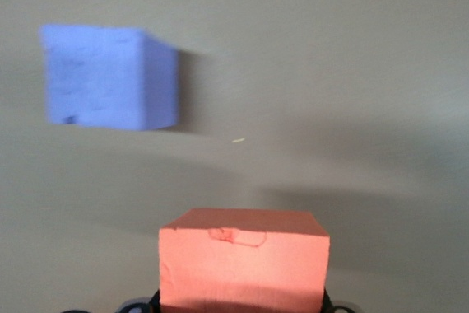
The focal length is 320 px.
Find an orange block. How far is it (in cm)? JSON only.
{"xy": [243, 272], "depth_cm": 12.0}
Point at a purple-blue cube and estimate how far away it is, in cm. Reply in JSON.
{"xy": [112, 78], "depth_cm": 19.0}
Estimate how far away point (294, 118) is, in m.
0.244
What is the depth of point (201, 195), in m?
0.263
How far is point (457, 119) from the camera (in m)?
0.235
